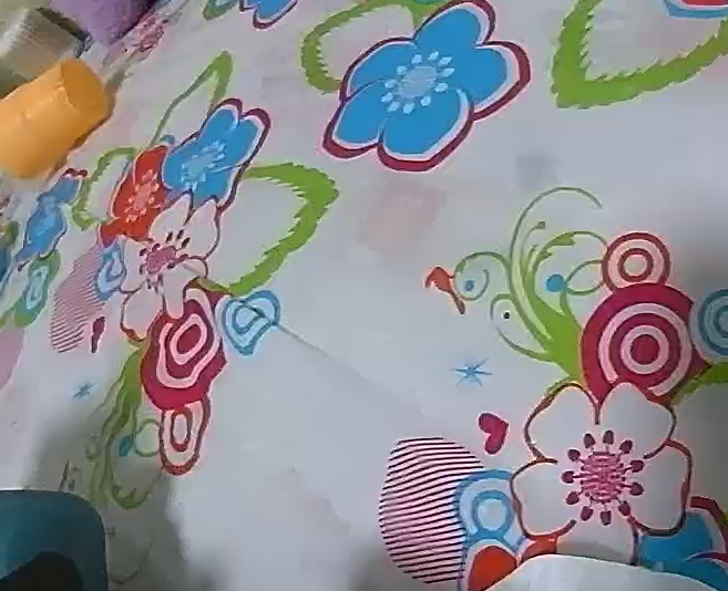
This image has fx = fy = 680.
Between the spot at pixel (725, 571) and the spot at pixel (53, 113), what's the distance (cm)?
44.4 centimetres
Next: the spot at pixel (725, 571) or the spot at pixel (461, 18), which is closer to the camera?
the spot at pixel (725, 571)
Looking at this photo, what's the depth of the spot at pixel (392, 329) (cm)?
19.4 centimetres
Hey, which is nearer the camera, the spot at pixel (483, 208) or the spot at pixel (229, 275)?
the spot at pixel (483, 208)
Can you tell if the spot at pixel (53, 113) is more than 90 centimetres away from the camera?
no
What's the distance from my viewpoint to the spot at pixel (590, 97) (cm)?
19.2 centimetres
Roughly how far is the spot at pixel (461, 18) from the spot at pixel (229, 275) in the actual scene (cm)?
13.2 centimetres
Estimate the distance that separates the spot at pixel (392, 329) and the spot at pixel (483, 208). Use cm.
4.4 centimetres
